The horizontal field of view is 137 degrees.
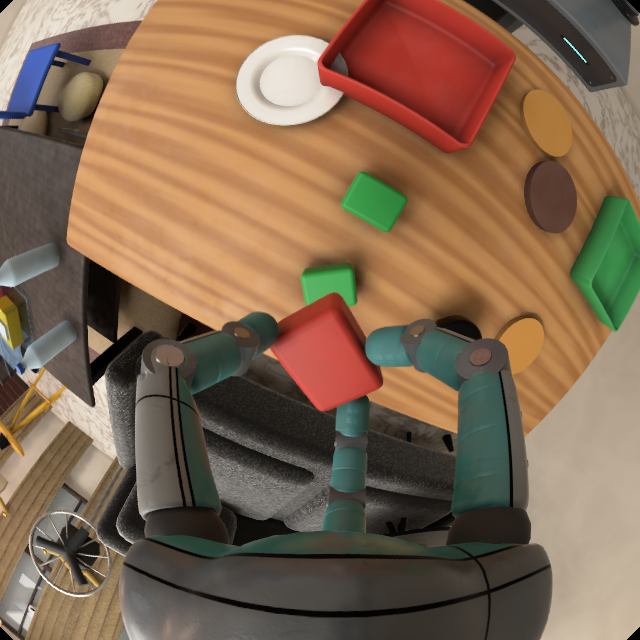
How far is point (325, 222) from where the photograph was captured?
9.98 inches

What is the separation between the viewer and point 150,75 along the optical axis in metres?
0.17

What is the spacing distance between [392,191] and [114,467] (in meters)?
3.35

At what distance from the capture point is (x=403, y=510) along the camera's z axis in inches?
41.51

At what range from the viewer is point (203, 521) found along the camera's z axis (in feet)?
0.13

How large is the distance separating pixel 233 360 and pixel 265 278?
0.663 feet

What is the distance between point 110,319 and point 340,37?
141.8 centimetres

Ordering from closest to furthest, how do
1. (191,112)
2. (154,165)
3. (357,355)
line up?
(357,355) → (191,112) → (154,165)

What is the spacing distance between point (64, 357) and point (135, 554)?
1.28 m

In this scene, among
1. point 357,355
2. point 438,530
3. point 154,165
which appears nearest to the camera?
point 357,355

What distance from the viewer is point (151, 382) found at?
61 mm

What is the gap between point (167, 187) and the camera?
0.788ft

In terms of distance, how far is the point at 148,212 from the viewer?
253 mm

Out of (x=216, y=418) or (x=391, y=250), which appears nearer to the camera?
(x=391, y=250)

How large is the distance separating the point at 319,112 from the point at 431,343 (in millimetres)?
230

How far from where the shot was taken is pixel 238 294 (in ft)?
0.96

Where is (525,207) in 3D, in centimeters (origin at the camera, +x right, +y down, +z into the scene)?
(23.5, -12.9, 22.3)

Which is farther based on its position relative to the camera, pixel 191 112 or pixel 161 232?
pixel 161 232

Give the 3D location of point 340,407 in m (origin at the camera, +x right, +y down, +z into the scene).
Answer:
(0.011, 0.047, 0.137)

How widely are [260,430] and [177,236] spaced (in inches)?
33.45

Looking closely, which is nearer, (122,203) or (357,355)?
(357,355)

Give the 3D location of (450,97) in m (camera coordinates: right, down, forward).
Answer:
(0.131, -0.224, 0.180)

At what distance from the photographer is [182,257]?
0.28m
